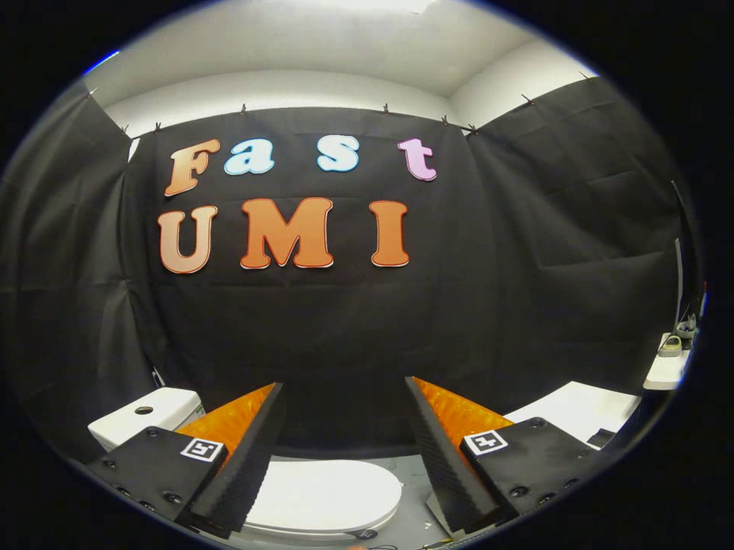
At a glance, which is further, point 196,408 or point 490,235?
point 490,235

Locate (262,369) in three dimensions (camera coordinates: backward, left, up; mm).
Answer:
(-956, 450, -474)

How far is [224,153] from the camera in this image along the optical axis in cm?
97.7

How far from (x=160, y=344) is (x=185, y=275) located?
1.440 feet

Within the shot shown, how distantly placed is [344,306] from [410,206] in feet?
1.986

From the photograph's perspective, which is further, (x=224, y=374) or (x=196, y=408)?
(x=224, y=374)

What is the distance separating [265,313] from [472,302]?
0.930 m

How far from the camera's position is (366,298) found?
1.036m

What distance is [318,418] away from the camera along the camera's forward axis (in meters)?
0.996

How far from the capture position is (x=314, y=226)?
40.12 inches

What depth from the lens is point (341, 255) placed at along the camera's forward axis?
1.032 metres

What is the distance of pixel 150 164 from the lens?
87.1 centimetres

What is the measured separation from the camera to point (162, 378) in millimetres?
831

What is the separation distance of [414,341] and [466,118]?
167.4 cm

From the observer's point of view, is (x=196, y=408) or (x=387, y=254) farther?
(x=387, y=254)

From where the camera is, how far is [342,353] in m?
1.006

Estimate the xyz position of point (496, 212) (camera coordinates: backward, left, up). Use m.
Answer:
(-1.141, -0.677, 0.372)

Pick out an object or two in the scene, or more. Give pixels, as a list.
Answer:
- white desk (583,409)
- small shelf (666,370)
- white toilet tank (149,418)
- toilet lid (324,496)
